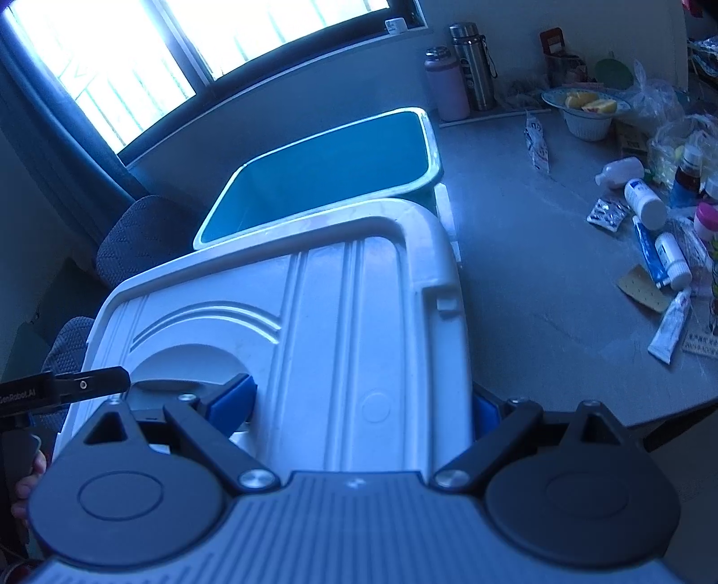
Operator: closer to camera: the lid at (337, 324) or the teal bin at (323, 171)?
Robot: the lid
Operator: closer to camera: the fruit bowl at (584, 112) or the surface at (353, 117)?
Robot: the fruit bowl at (584, 112)
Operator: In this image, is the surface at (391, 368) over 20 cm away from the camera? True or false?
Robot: false
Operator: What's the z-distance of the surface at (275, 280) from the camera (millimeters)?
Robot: ~165 mm
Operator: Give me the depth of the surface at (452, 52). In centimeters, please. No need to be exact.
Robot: ~63 cm
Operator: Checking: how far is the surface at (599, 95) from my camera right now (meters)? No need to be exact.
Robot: ~0.45 m
